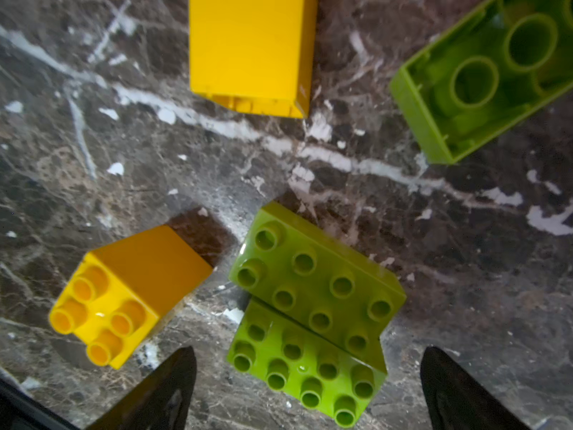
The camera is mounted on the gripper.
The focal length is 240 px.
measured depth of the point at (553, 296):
9 centimeters
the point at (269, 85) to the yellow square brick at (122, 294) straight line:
8 centimeters
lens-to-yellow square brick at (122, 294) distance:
9 centimeters
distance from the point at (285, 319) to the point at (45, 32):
15 centimeters
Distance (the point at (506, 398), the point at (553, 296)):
5 centimeters
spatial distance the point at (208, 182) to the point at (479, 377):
15 centimeters
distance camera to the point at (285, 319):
10 centimeters
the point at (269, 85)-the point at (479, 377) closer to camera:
The point at (269, 85)
